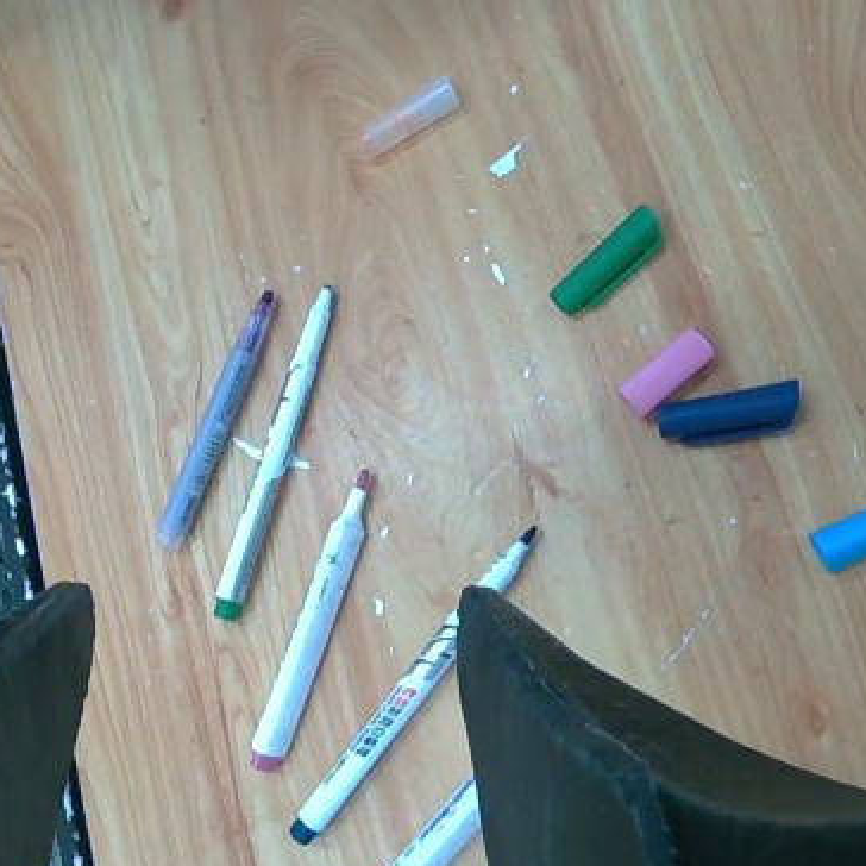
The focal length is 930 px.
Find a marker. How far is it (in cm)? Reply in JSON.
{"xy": [348, 531], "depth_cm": 32.8}
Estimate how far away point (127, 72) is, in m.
0.405
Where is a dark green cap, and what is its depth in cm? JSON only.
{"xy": [634, 243], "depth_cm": 30.4}
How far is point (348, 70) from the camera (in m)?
0.364
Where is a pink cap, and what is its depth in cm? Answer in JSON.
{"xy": [676, 365], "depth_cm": 29.3}
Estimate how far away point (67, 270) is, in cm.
40.2
